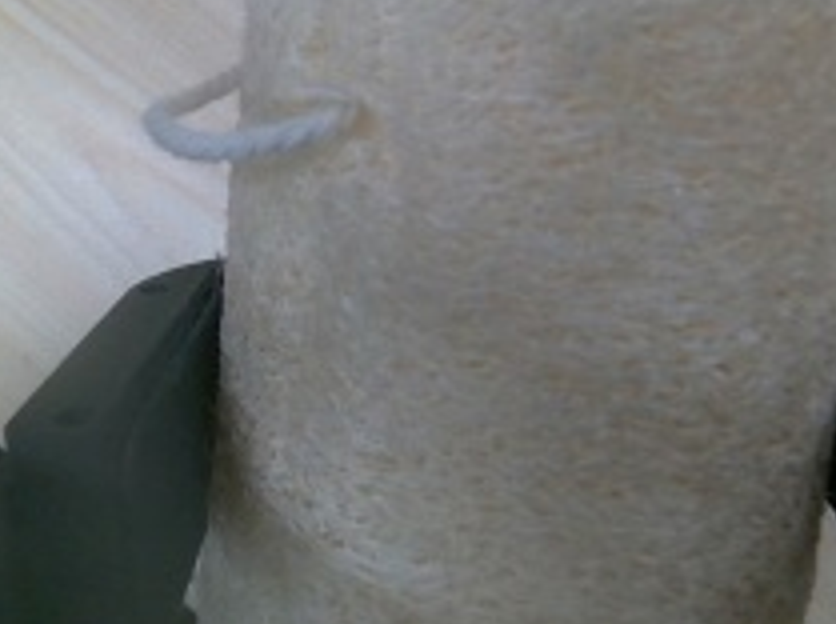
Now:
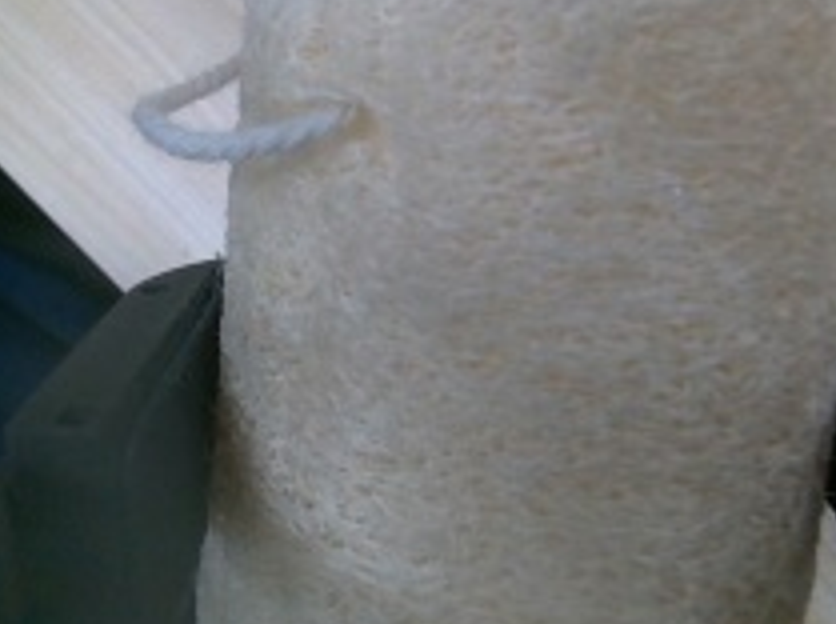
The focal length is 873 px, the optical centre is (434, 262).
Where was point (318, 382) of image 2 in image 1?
moved
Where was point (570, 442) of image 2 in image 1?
moved
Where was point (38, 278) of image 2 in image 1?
out of view
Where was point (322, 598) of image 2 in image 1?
moved
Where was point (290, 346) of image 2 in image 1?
moved
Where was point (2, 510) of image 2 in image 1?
on the gripper
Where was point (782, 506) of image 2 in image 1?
on the gripper
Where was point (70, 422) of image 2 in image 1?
on the gripper
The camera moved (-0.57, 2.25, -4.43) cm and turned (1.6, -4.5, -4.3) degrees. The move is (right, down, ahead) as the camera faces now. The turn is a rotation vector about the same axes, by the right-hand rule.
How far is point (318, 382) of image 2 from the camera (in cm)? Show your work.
Match in image 1: it moved, so can't triangulate
Depth by eye ≈ 7.2 cm
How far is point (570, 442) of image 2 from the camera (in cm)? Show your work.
Match in image 1: it moved, so can't triangulate
Depth by eye ≈ 6.9 cm
